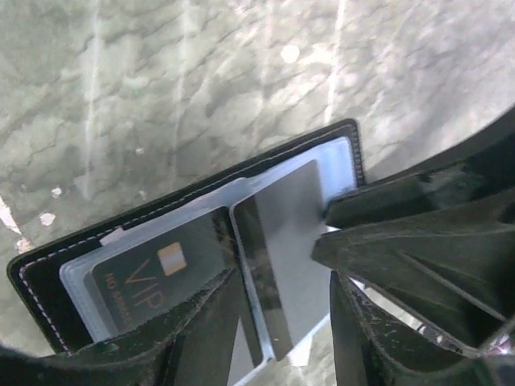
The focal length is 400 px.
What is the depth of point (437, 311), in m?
0.166
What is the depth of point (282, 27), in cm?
15.9
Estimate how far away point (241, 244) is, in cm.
16.2
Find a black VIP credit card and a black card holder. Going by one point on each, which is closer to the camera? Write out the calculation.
Black VIP credit card: pixel (150, 278), depth ≈ 13.9 cm
Black card holder: pixel (33, 271), depth ≈ 11.8 cm
Depths: 11.8 < 13.9
Closer: black card holder
